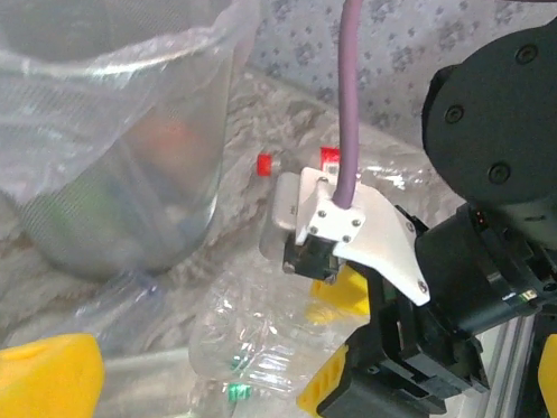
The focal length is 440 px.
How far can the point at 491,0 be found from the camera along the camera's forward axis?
568 millimetres

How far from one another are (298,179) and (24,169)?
216 mm

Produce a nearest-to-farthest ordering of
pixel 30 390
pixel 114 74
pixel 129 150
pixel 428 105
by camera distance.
pixel 30 390 → pixel 428 105 → pixel 114 74 → pixel 129 150

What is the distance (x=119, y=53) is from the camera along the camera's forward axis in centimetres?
28.0

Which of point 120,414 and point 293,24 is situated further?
point 293,24

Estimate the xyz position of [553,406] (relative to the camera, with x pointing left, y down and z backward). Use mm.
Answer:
(-55, 40, -85)

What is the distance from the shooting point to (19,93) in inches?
10.87

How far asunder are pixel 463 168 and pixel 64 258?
1.423ft

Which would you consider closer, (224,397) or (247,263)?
(224,397)

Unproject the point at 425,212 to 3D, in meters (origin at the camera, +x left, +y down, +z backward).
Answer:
(-0.208, 0.005, -0.608)

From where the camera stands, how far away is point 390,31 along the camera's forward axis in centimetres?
67.5

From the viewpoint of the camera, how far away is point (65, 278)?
48.8 centimetres

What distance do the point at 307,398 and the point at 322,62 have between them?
65.5 cm

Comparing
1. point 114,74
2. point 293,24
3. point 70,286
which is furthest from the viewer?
point 293,24

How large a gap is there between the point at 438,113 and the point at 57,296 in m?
0.452

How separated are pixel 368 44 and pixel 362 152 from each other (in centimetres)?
18.9

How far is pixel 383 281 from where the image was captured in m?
0.214

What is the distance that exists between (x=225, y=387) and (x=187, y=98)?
0.886ft

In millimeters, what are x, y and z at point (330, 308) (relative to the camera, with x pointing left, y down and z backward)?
(-34, 64, -284)

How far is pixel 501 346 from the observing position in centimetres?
49.1

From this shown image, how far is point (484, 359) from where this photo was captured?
479 millimetres

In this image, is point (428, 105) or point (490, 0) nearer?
point (428, 105)

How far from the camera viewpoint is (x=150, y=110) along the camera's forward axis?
0.320m
